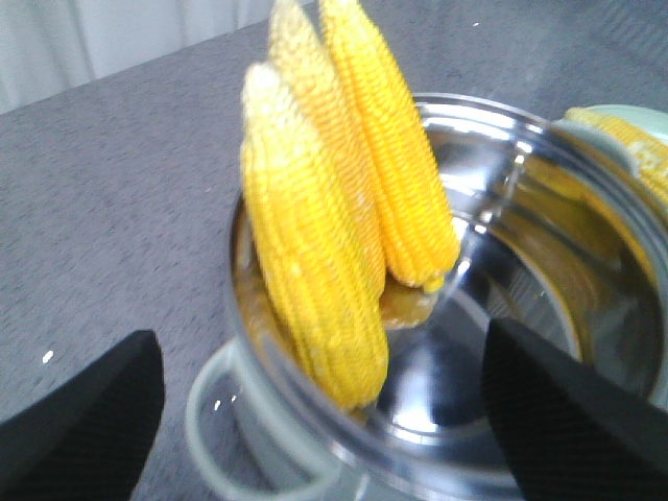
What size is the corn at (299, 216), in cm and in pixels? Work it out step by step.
Physical size ≈ 17.7 cm
Edges: (255, 65), (355, 406)
Apparent size = sqrt((355 - 255)^2 + (406 - 65)^2) = 355 px
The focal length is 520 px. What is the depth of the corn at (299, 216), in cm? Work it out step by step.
Depth = focal length * physical size / apparent size = 520 * 17.7 / 355 = 25.9 cm
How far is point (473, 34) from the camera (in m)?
0.671
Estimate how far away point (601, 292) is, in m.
0.300
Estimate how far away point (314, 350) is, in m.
0.254
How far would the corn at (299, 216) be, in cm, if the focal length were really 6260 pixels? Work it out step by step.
Depth = focal length * physical size / apparent size = 6260 * 17.7 / 355 = 312.1 cm
